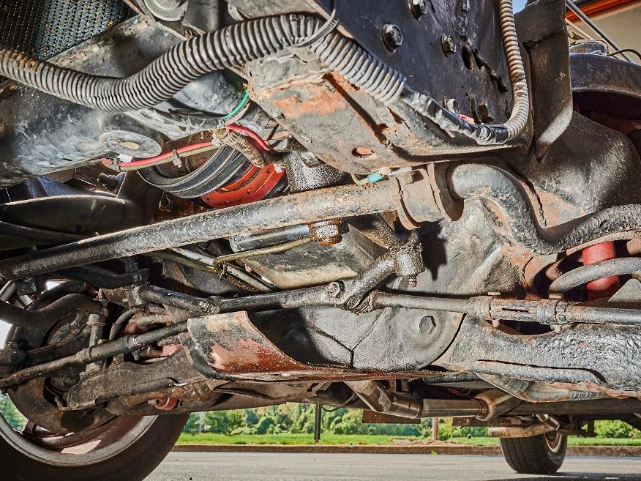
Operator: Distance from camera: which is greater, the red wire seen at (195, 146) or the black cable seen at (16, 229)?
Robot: black cable
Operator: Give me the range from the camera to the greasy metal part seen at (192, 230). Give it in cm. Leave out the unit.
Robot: 104
